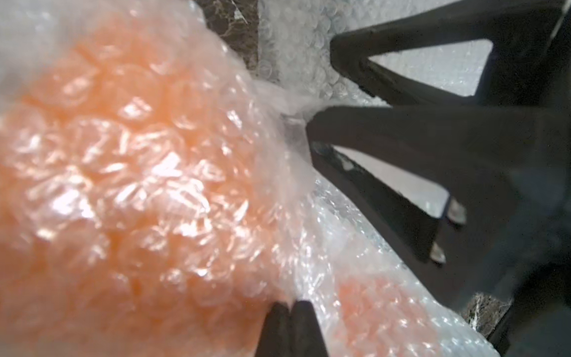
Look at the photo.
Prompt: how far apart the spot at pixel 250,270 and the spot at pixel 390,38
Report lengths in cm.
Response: 9 cm

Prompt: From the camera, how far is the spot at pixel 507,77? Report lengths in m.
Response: 0.11 m

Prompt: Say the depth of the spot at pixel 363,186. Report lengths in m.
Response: 0.12 m

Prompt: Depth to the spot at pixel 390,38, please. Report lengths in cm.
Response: 12 cm

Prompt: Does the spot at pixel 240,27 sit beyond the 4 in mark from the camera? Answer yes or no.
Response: yes

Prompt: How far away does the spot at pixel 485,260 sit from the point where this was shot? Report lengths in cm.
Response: 8 cm

